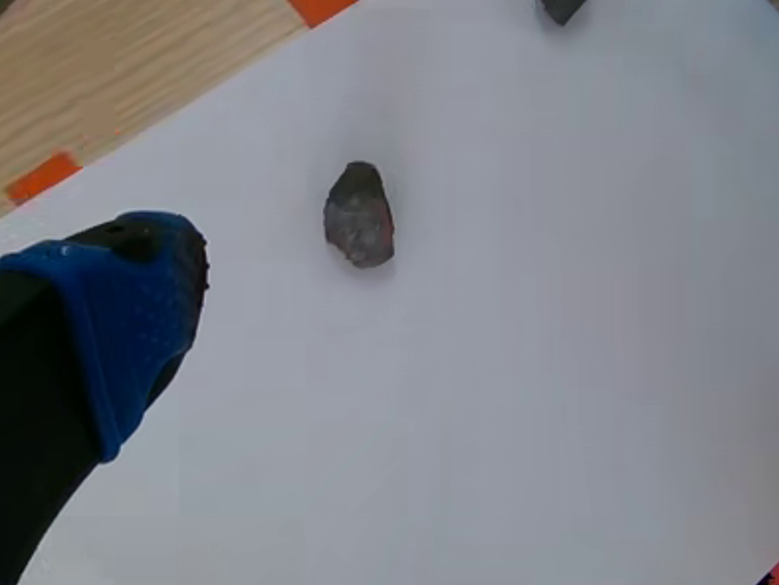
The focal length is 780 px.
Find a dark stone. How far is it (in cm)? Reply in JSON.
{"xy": [355, 219], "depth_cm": 21.2}
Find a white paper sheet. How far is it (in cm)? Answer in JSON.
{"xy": [486, 468], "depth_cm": 21.4}
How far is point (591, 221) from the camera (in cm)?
23.8
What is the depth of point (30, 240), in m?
0.22
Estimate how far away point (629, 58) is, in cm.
25.5
